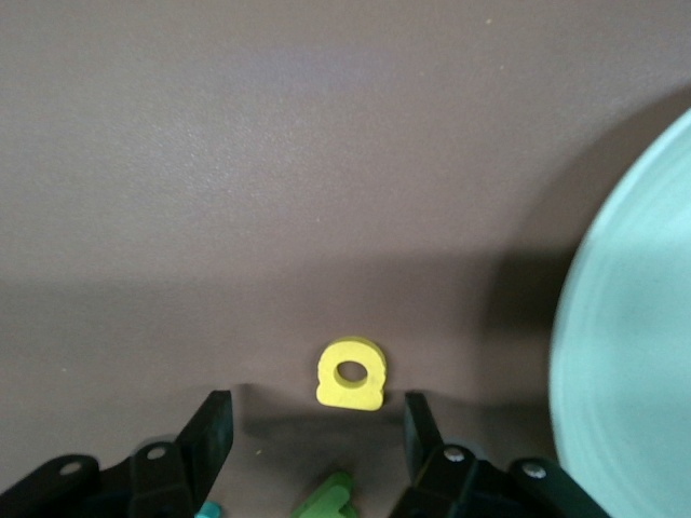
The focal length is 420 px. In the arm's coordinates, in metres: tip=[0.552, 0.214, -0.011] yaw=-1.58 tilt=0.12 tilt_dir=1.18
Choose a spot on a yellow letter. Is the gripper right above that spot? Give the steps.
Yellow letter: pixel (350, 377)
Spot straight below the gripper: (320, 412)
Offset right in the picture ~ 0.013 m
Offset up in the picture ~ 0.016 m
Picture right, in the arm's axes = (cos(yaw), sin(yaw)) = (cos(-1.58), sin(-1.58)) = (-0.009, -1.000)
Picture up, in the arm's axes = (-sin(yaw), cos(yaw)) = (1.000, -0.009)
Move = offset right * picture right + offset up * picture up = 0.013 * (-0.009, -1.000) + 0.016 * (1.000, -0.009) = (0.016, -0.013) m
Target = tip + move = (0.552, 0.214) + (0.016, -0.013) = (0.568, 0.201) m
Length of the move = sqrt(0.016**2 + (-0.013)**2) = 0.021 m
Lined up (within 0.02 m)? 0.021 >= 0.02, so no
